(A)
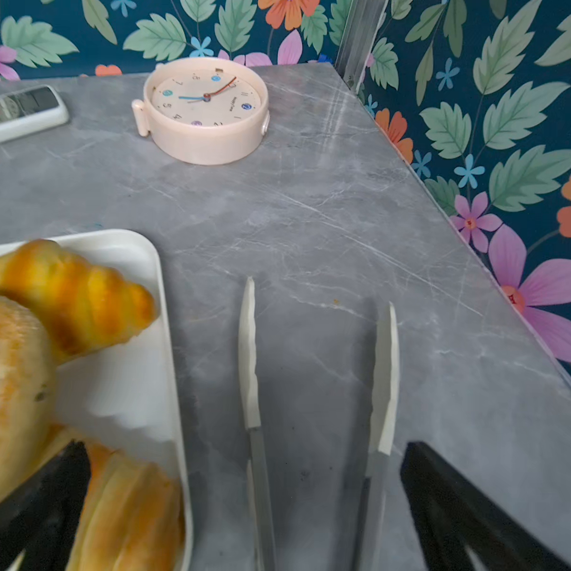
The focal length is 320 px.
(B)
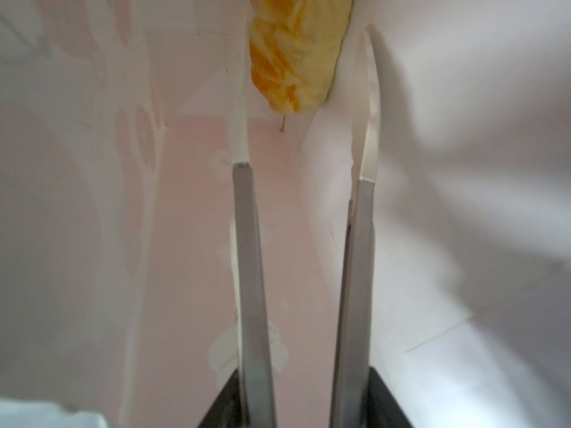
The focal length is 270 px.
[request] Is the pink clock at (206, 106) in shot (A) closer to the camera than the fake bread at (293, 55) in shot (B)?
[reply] No.
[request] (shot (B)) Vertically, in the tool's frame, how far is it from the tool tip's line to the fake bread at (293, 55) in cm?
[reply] 10.1 up
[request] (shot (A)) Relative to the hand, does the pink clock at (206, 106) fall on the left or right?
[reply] left
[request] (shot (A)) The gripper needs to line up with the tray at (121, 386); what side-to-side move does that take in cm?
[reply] 7.4 to the left
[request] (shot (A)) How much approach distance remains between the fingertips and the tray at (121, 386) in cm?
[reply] 8.8
